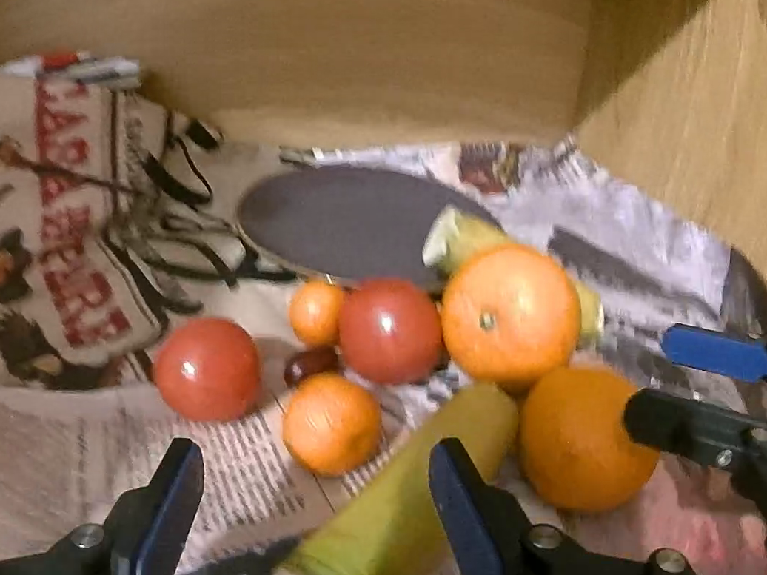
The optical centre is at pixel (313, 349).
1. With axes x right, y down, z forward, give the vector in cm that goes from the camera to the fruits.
3.2, 0.0, 19.6
